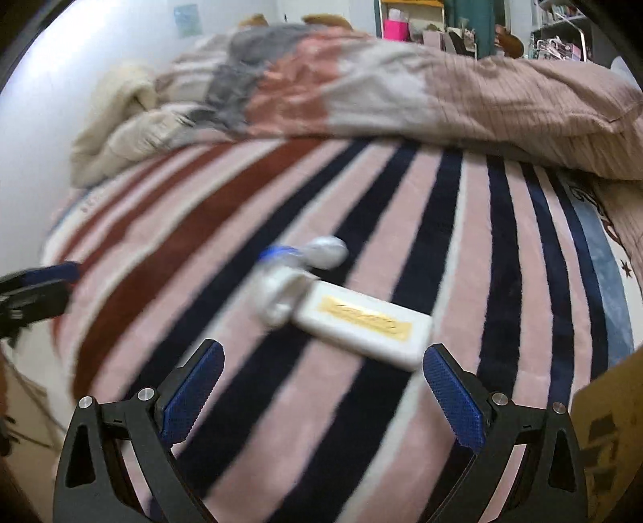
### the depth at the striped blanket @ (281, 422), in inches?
Maybe 4.7 in.

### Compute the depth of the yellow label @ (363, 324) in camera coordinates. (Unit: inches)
It's roughly 5.5 in from the lens.

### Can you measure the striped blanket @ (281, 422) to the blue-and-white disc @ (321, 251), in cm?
Best guess: 11.0 cm.

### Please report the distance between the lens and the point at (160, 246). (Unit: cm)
Depth: 22.1 cm.

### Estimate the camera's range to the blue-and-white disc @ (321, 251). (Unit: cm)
Roughly 16.4 cm from the viewpoint.

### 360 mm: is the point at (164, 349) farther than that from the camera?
No

